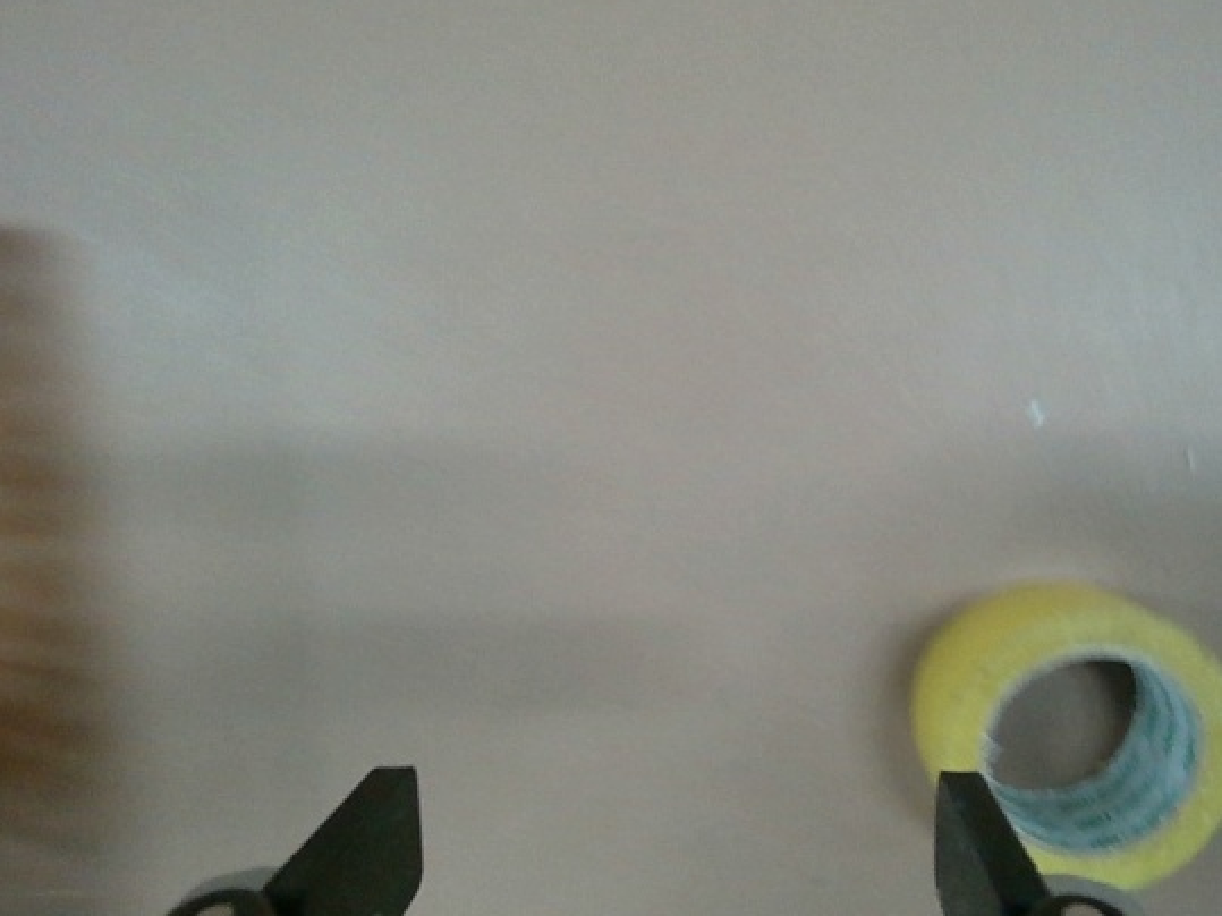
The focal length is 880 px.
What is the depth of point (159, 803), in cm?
36.0
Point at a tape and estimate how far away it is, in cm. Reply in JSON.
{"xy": [1130, 821], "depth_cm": 33.0}
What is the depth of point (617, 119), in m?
0.330
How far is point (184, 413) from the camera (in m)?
0.342
